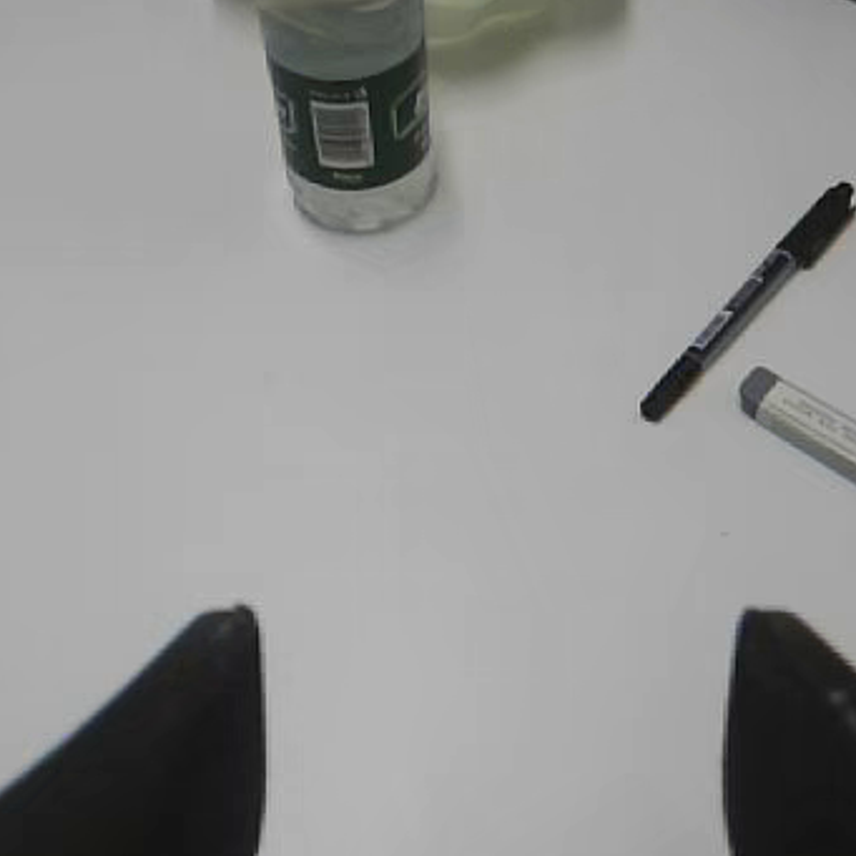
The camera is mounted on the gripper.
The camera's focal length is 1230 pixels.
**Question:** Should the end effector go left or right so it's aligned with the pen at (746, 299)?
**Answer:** I'm going with right.

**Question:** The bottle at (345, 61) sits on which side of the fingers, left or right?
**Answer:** From what I can see, left.

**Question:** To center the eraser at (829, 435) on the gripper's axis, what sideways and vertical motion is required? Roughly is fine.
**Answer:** Go 12 centimetres to the right and 10 centimetres down.

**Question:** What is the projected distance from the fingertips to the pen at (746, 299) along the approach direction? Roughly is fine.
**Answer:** 33 centimetres forward.

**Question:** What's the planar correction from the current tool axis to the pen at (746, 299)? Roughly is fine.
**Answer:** Aligning the claw with the pen at (746, 299) in the end effector's frame takes 10 centimetres to the right and 7 centimetres down.

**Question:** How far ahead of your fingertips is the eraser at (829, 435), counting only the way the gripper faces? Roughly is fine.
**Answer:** About 28 centimetres, forward only.

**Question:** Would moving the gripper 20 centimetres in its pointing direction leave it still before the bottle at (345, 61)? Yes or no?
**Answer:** yes

